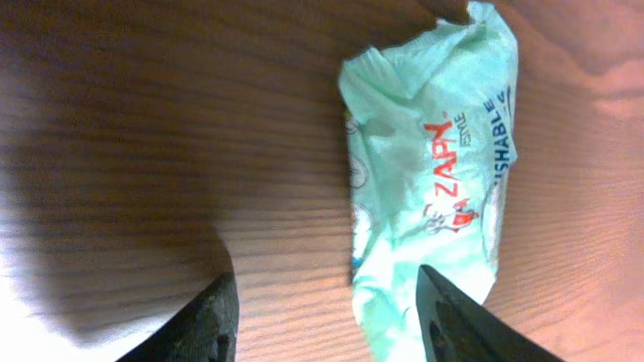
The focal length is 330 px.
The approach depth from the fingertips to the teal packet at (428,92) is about 36 mm.
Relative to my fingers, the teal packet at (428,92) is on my right.
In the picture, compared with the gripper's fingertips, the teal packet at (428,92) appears higher.
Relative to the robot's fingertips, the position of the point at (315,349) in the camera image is lower.
